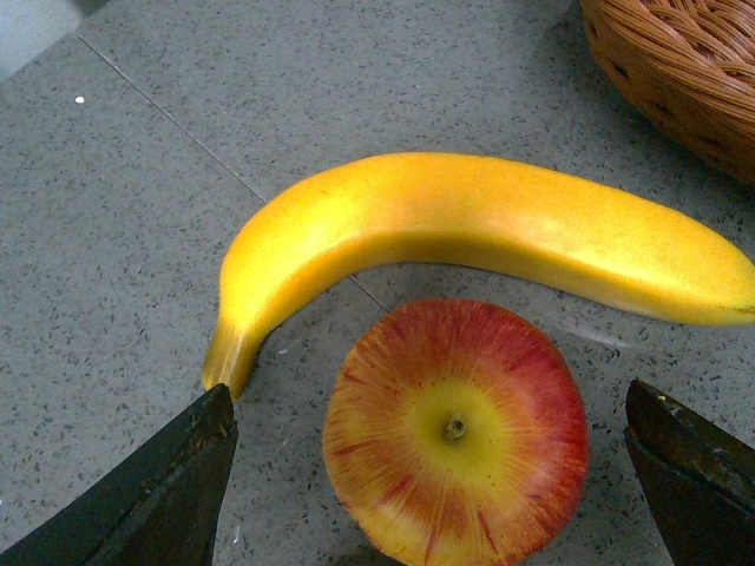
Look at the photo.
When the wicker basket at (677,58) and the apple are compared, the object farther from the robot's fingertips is the wicker basket.
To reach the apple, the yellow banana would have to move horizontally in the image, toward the left.
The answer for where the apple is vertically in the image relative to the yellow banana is down.
